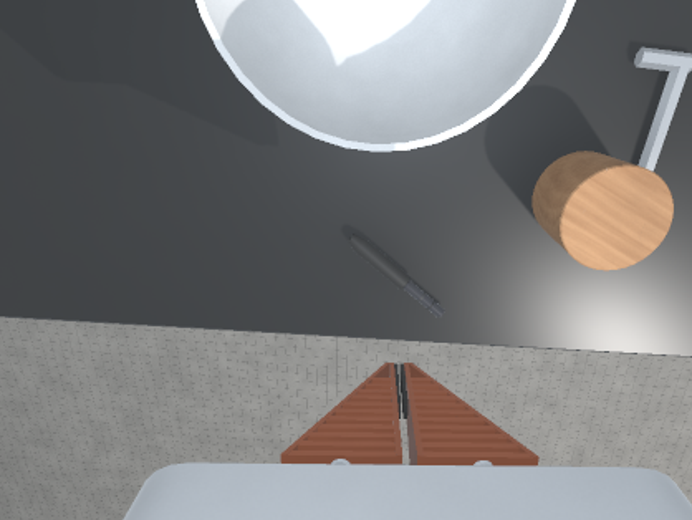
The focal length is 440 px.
At what distance from the camera does the hex key at (667, 98) appear? Report lengths in centimeters. 20.3cm.
how far is it the cylinder at (603, 209) to the hex key at (667, 98)
Report lengths in centimeters. 7.1cm.
Can you tell how far pixel (32, 385) is from the camera? Report lengths in centimeters. 122.5cm.
Less than 70cm from the camera: is that where pixel (75, 489) is? Return a boolean. False
What's farther from the viewpoint: the cylinder at (603, 209) or pixel (618, 376)? Pixel (618, 376).
What depth would a depth sensor at the camera report for pixel (239, 37)? Report lengths in centimeters. 18.7cm.
What's the distance from my viewpoint to pixel (378, 247)? Report lengths in centimeters. 25.5cm.
